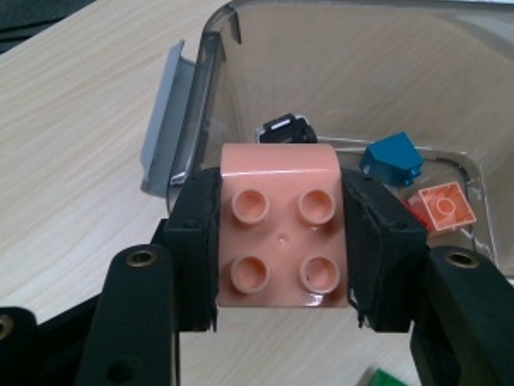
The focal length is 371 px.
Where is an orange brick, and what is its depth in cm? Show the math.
Position in the image: (446, 207)
Edge pixels: (433, 187), (447, 229)
Size in pixels = sqrt((447 - 433)^2 + (229 - 187)^2) = 44 px
True size ≈ 3.2 cm
Distance from the camera = focal length * true size / size in pixels = 371 * 3.2 / 44 = 27.0 cm
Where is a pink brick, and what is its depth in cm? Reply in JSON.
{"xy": [279, 233], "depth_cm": 10.5}
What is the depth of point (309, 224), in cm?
10.2
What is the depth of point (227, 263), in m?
0.10
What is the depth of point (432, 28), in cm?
22.1
